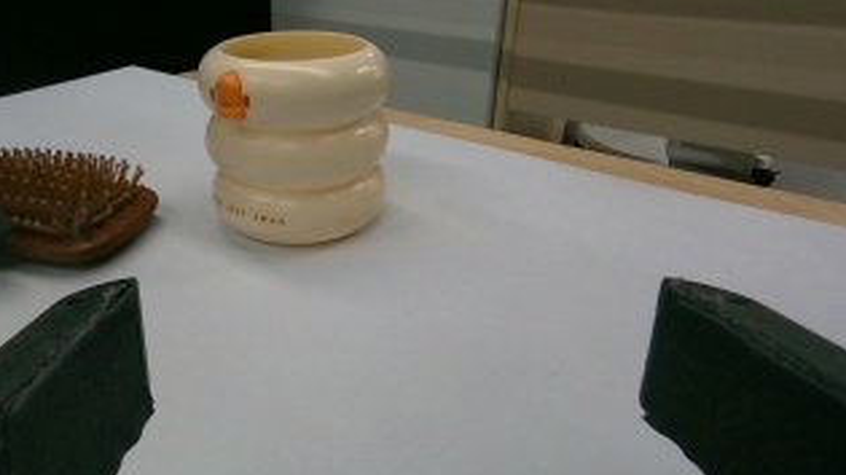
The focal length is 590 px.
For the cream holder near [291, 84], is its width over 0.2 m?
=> No
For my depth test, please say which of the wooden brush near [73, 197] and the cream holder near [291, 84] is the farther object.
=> The wooden brush
